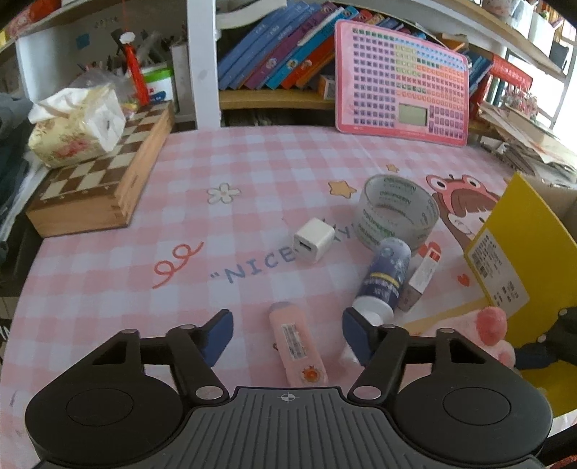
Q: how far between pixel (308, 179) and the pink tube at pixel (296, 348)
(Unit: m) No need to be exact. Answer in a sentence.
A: The Euclidean distance from pixel (308, 179) to the pink tube at pixel (296, 348) measures 0.22 m.
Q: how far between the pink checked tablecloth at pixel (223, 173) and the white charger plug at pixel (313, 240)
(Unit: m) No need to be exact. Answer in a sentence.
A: The Euclidean distance from the pink checked tablecloth at pixel (223, 173) to the white charger plug at pixel (313, 240) measures 0.17 m.
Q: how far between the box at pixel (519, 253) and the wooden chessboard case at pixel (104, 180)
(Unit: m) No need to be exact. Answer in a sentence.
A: The Euclidean distance from the box at pixel (519, 253) to the wooden chessboard case at pixel (104, 180) measures 0.42 m.
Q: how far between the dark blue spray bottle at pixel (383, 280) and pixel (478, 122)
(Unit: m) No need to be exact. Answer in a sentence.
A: The Euclidean distance from the dark blue spray bottle at pixel (383, 280) to pixel (478, 122) measures 0.61 m.
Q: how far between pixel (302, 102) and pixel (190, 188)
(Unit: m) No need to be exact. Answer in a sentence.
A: The Euclidean distance from pixel (302, 102) to pixel (190, 188) measures 0.27 m.
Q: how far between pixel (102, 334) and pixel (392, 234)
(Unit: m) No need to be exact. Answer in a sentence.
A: The Euclidean distance from pixel (102, 334) to pixel (392, 234) measures 0.27 m.
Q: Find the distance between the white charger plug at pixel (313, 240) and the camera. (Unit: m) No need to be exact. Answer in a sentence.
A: The range from the camera to the white charger plug at pixel (313, 240) is 0.23 m.
